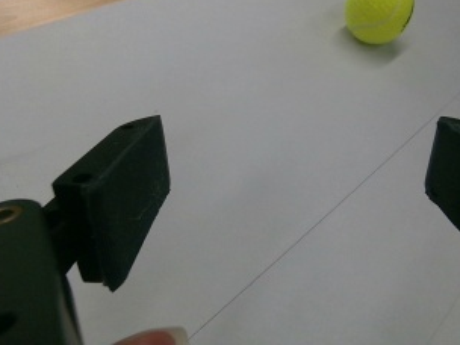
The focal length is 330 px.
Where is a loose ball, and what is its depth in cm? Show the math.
Location: (379, 11)
Edge pixels: (344, 13), (412, 13)
Size in the image = 412 - 344 = 68 px
Actual size ≈ 6.3 cm
Depth = focal length * actual size / size in the image = 330 * 6.3 / 68 = 30.6 cm
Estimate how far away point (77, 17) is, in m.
0.313
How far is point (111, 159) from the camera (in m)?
0.075
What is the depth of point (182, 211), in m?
0.209
